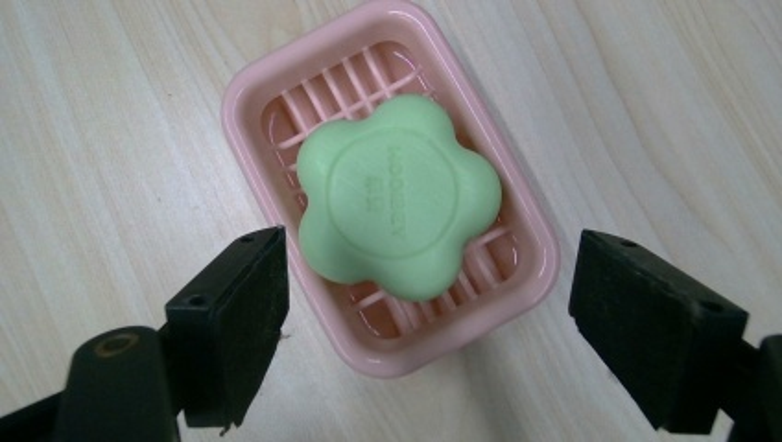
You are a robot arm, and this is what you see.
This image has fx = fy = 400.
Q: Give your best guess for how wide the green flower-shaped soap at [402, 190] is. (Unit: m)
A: 0.06 meters or so.
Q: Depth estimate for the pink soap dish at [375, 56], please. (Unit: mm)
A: It's 160 millimeters away.
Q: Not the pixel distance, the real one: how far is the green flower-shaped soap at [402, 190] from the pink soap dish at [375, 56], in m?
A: Around 0.07 meters.
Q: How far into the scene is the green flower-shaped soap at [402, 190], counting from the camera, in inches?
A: About 5 inches from the camera.
